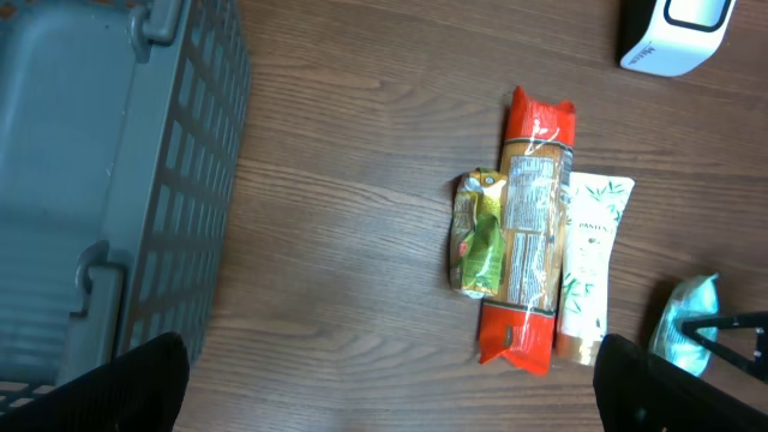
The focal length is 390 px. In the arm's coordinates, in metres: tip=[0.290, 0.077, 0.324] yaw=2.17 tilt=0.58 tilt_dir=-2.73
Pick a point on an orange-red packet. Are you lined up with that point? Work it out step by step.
Orange-red packet: pixel (537, 156)
Spot straight below the gripper: (346, 281)
Offset right in the image ≈ 0.201 m
Offset up in the image ≈ 0.136 m
Image right, in the arm's axes = (cos(yaw), sin(yaw)) = (cos(2.17), sin(2.17)) = (-0.564, 0.826)
Image up, in the arm's axes = (-sin(yaw), cos(yaw)) = (-0.826, -0.564)
Move = offset right × image right + offset up × image up = 0.201 × (-0.564, 0.826) + 0.136 × (-0.826, -0.564) = (-0.226, 0.089) m
Target = tip + move = (0.290, 0.077) + (-0.226, 0.089) = (0.064, 0.166) m
Length of the move = √((-0.226)² + 0.089²) = 0.243 m
Lined up (within 0.02 m)? 0.243 ≥ 0.02, so no
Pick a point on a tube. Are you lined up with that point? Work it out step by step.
Tube: pixel (601, 192)
Spot straight below the gripper: (346, 281)
Offset right in the image ≈ 0.287 m
Offset up in the image ≈ 0.102 m
Image right, in the arm's axes = (cos(yaw), sin(yaw)) = (cos(2.17), sin(2.17)) = (-0.564, 0.826)
Image up, in the arm's axes = (-sin(yaw), cos(yaw)) = (-0.826, -0.564)
Move = offset right × image right + offset up × image up = 0.287 × (-0.564, 0.826) + 0.102 × (-0.826, -0.564) = (-0.246, 0.180) m
Target = tip + move = (0.290, 0.077) + (-0.246, 0.180) = (0.044, 0.257) m
Length of the move = √((-0.246)² + 0.180²) = 0.305 m
Lined up (within 0.02 m)? 0.305 ≥ 0.02, so no
